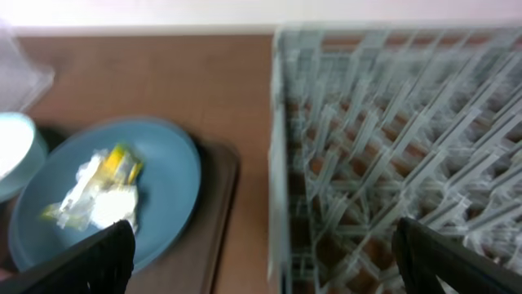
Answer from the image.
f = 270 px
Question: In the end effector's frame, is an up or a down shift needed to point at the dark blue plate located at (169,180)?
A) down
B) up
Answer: A

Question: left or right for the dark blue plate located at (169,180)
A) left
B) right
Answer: A

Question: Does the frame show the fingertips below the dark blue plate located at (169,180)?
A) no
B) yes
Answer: B

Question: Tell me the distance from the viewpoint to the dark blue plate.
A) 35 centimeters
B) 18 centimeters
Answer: A

